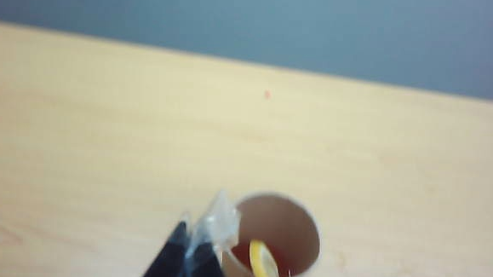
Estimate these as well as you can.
Sideways move to line up with the paper cup at (289, 227), please. Give it in cm. Roughly is fine. Number only. Count right as positive. -> 6
How far forward of the tool tip is the lemon slice at (263, 265), along the tool axis (cm)? Roughly is fine. Number only. -> 9
which way to nudge the arm for the lemon slice at (263, 265), left or right -> right
Distance the end effector must still advance to draw even with the paper cup at (289, 227) (cm)? Roughly is fine. Number only. -> 16
